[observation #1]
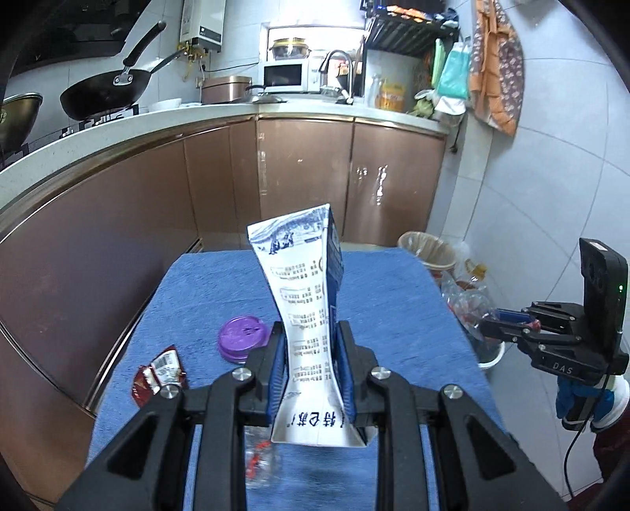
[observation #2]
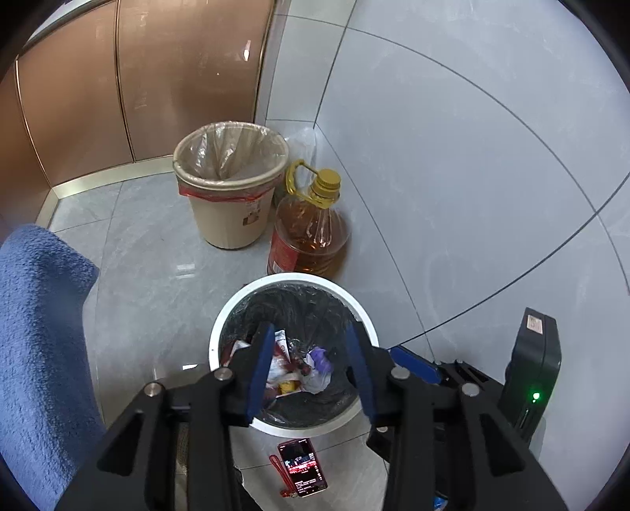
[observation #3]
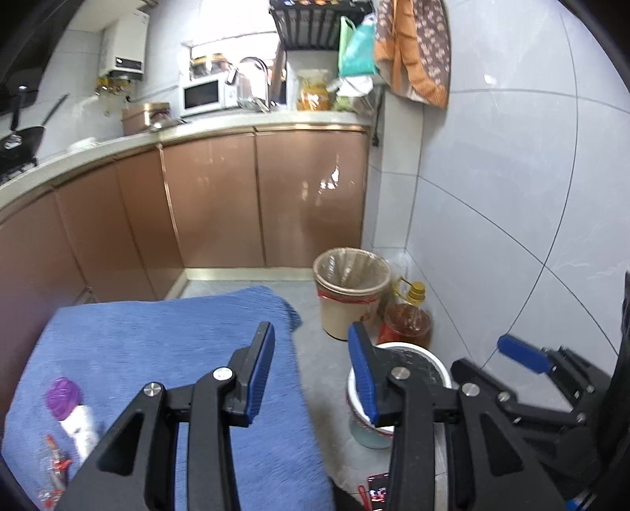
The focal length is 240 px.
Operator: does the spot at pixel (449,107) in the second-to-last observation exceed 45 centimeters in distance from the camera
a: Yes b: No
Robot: b
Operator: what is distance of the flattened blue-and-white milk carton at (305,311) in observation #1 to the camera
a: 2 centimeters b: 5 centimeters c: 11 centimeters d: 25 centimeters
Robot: c
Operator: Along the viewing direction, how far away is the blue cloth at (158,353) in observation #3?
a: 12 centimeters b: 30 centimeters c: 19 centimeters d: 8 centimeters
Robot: b
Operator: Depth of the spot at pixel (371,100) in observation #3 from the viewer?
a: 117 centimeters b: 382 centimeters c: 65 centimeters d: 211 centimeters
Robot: c
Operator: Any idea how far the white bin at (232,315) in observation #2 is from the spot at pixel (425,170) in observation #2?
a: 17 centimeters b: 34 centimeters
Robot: b
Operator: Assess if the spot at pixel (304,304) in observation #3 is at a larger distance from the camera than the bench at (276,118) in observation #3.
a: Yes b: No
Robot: a
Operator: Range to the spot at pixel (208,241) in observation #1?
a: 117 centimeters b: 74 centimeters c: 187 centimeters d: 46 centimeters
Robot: b
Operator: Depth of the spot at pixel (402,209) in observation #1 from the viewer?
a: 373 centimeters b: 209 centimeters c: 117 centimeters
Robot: c
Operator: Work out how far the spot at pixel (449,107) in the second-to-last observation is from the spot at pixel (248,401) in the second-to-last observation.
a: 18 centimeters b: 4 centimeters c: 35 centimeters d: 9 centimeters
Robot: c
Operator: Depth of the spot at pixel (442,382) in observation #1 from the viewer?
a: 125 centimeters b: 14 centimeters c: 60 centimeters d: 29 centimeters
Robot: d
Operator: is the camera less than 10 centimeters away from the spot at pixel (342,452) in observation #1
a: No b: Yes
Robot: a
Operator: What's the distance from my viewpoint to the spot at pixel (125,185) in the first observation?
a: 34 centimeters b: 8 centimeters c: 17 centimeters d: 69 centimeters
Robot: a
